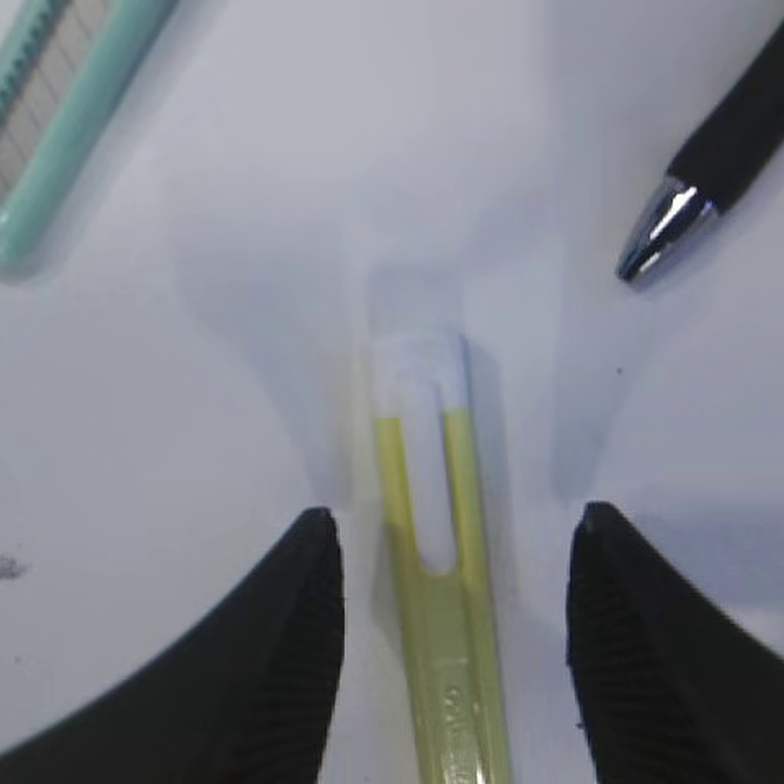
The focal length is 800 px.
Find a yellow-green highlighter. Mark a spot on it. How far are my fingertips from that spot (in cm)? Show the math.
Where the fingertips would meet: pixel (451, 529), depth ≈ 12.1 cm
Yellow-green highlighter: pixel (425, 432), depth ≈ 12.0 cm
Forward = object depth − fingertip depth = 12.0 − 12.1 = -0.1 cm
Right of the fingertips ≈ -0.4 cm
Down from the fingertips ≈ -1.5 cm
Distance = √(forward² + right² + down²) = √((-0.1)² + (-0.4)² + (-1.5)²) = 1.6 cm
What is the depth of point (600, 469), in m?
0.134
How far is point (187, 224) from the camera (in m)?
0.126
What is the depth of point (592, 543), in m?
0.103
